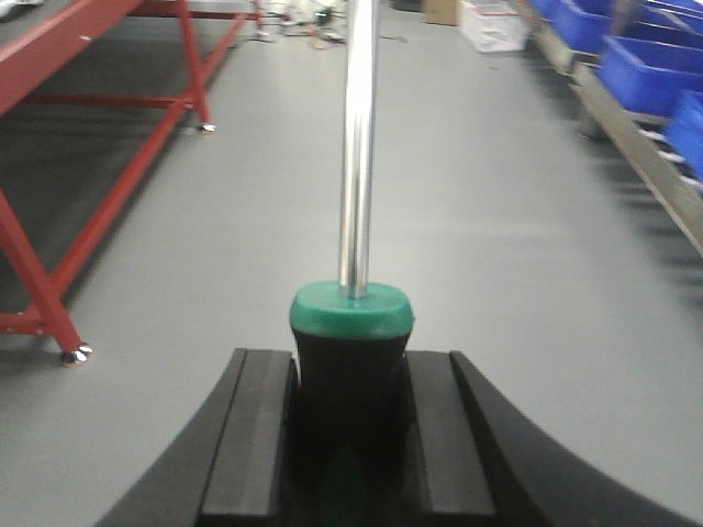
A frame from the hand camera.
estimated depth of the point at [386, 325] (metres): 0.10
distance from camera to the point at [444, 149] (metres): 2.45
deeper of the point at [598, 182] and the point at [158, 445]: point at [598, 182]
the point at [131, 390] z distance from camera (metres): 1.42
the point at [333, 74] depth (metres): 3.13
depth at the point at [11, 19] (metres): 1.32
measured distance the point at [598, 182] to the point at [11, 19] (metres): 2.07
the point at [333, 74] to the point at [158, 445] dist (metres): 2.38
